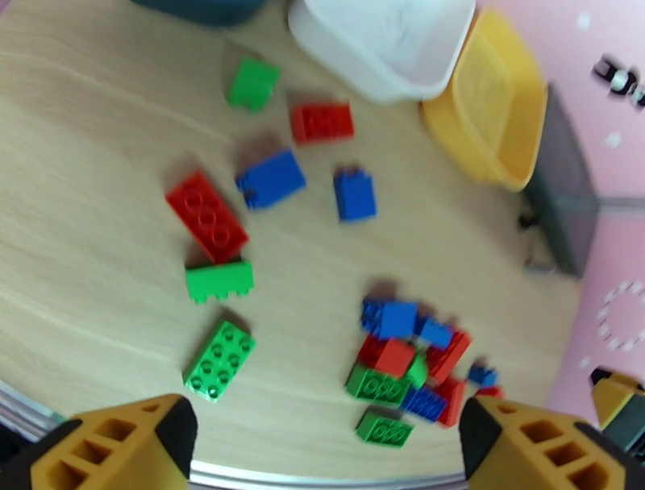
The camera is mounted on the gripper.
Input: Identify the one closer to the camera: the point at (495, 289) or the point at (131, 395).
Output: point at (131, 395)
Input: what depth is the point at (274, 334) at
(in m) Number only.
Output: 0.281
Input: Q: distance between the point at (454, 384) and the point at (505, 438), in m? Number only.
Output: 0.333
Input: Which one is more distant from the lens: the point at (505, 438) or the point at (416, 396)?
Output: point at (416, 396)
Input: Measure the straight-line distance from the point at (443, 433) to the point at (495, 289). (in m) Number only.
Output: 0.216
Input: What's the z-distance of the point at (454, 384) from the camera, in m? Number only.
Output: 0.359
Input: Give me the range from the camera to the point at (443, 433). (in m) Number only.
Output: 0.404
